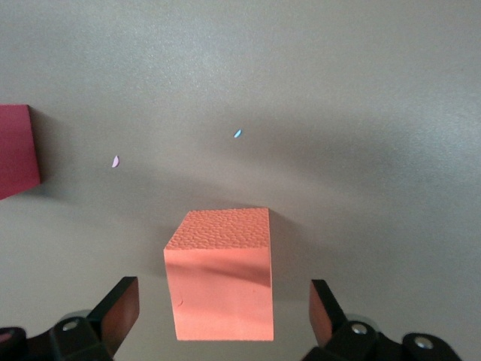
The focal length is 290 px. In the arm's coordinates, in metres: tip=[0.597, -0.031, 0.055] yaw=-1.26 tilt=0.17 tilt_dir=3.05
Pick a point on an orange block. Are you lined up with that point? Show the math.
Orange block: pixel (219, 282)
Where the gripper would land: (224, 293)
Gap right in the image ≈ -0.003 m
Gap up in the image ≈ 0.006 m
Image right, in the arm's axes = (cos(yaw), sin(yaw)) = (cos(-1.26), sin(-1.26)) = (0.306, -0.952)
Image up, in the arm's axes = (-sin(yaw), cos(yaw)) = (0.952, 0.306)
Move = gap right × image right + gap up × image up = -0.003 × (0.306, -0.952) + 0.006 × (0.952, 0.306) = (0.005, 0.005) m
Goal = tip + move = (0.597, -0.031) + (0.005, 0.005) = (0.602, -0.026) m
Length of the move = √(0.005² + 0.005²) = 0.007 m
Lined up (within 0.02 m)? 0.007 < 0.02, so yes
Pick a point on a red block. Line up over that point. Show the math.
Red block: pixel (16, 151)
Where the gripper would land: (224, 293)
Gap right in the image ≈ -0.143 m
Gap up in the image ≈ 0.077 m
Image right, in the arm's axes = (cos(yaw), sin(yaw)) = (cos(-1.26), sin(-1.26)) = (0.306, -0.952)
Image up, in the arm's axes = (-sin(yaw), cos(yaw)) = (0.952, 0.306)
Move = gap right × image right + gap up × image up = -0.143 × (0.306, -0.952) + 0.077 × (0.952, 0.306) = (0.030, 0.160) m
Goal = tip + move = (0.597, -0.031) + (0.030, 0.160) = (0.627, 0.129) m
Length of the move = √(0.030² + 0.160²) = 0.163 m
Already lined up (within 0.02 m)? 0.163 ≥ 0.02, so no
